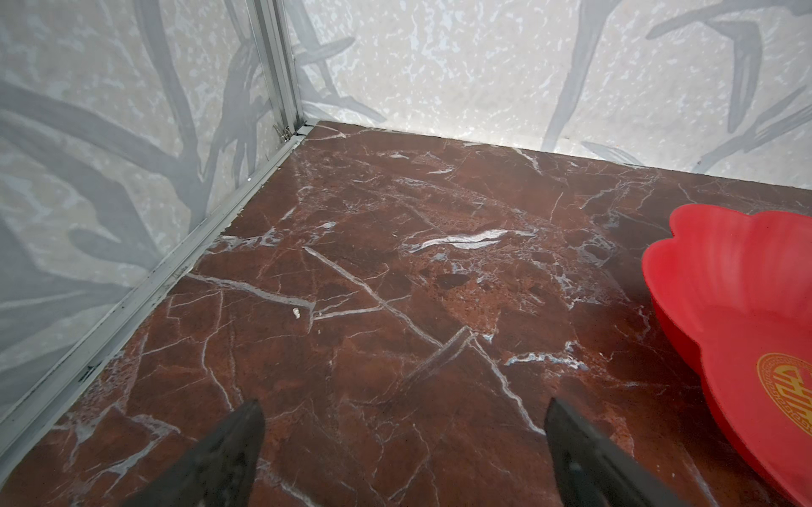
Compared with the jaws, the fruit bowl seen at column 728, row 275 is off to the right.
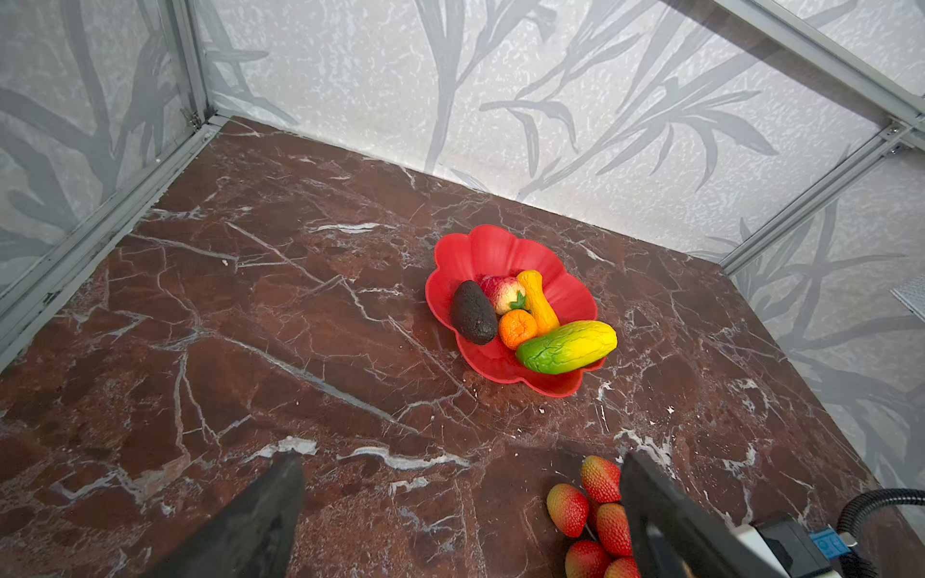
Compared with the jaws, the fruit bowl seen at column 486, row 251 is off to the right.
